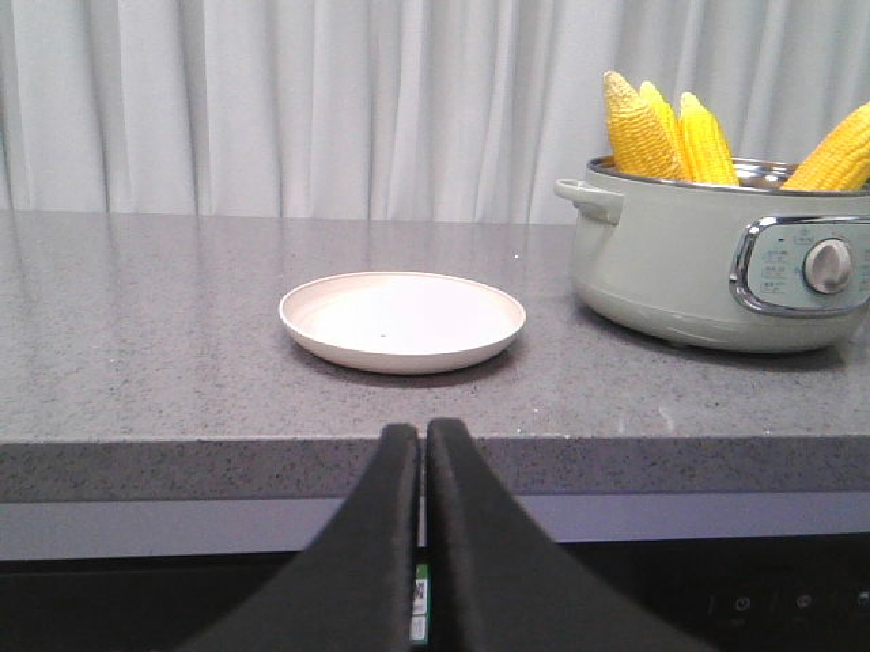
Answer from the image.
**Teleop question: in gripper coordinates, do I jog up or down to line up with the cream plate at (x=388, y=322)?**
In gripper coordinates, pointing straight at the cream plate at (x=388, y=322) requires the gripper to move down.

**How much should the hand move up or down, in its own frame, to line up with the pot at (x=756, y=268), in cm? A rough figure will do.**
The gripper's vertical error to the pot at (x=756, y=268), expressed in its own frame, is 9 centimetres down.

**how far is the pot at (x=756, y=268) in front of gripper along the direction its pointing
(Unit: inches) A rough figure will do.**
14 inches from the fingertips.

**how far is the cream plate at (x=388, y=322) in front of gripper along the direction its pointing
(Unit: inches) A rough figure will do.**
16 inches from the fingertips.

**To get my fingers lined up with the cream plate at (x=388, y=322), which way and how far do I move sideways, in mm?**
From here, 20 millimetres left.

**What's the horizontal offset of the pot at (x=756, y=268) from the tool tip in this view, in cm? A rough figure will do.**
24 centimetres right to line up with the pot at (x=756, y=268).

